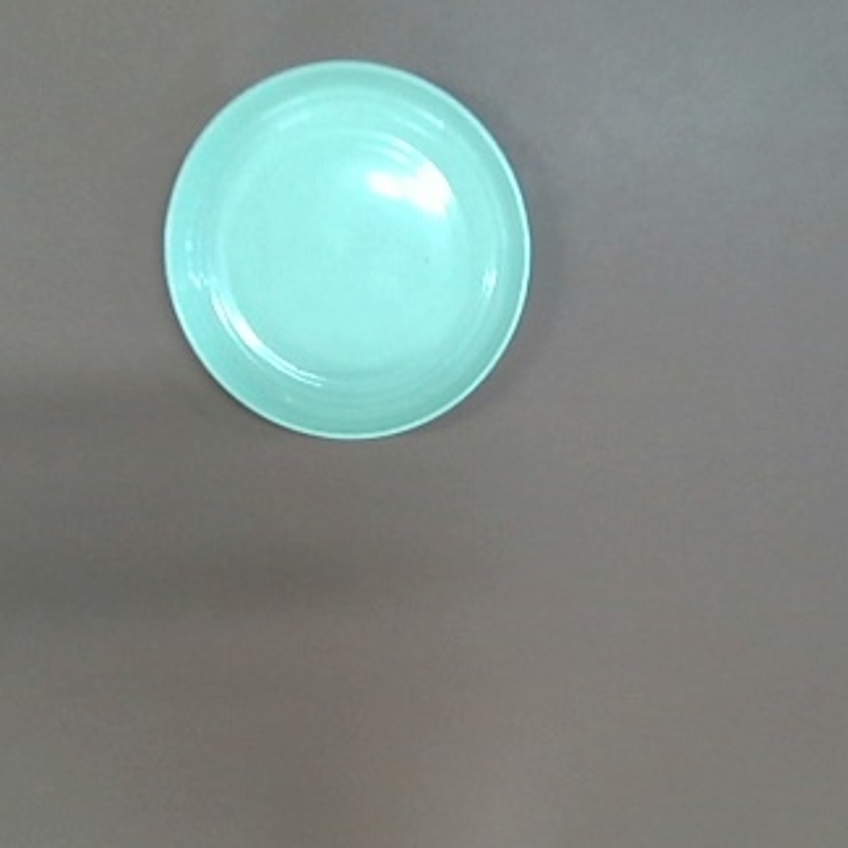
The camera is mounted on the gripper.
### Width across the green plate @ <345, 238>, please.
Around 19.8 centimetres, I'd say.

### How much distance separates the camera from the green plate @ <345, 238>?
56.6 centimetres.

